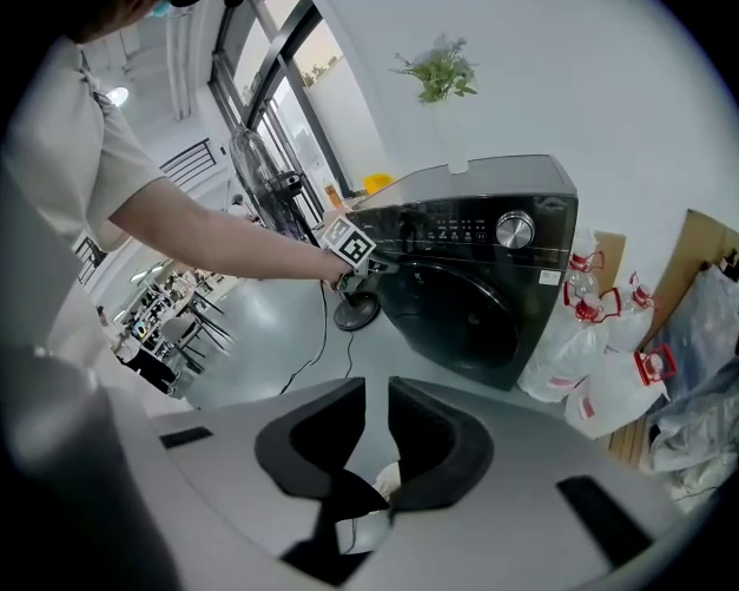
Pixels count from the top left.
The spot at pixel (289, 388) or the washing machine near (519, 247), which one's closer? the washing machine near (519, 247)
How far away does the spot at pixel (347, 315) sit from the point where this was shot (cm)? 145.3 cm
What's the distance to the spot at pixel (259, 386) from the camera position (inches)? 51.8 in
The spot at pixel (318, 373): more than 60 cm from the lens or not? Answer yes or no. yes
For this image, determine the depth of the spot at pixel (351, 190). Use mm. 1860 mm
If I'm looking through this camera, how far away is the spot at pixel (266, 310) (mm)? 2208 mm
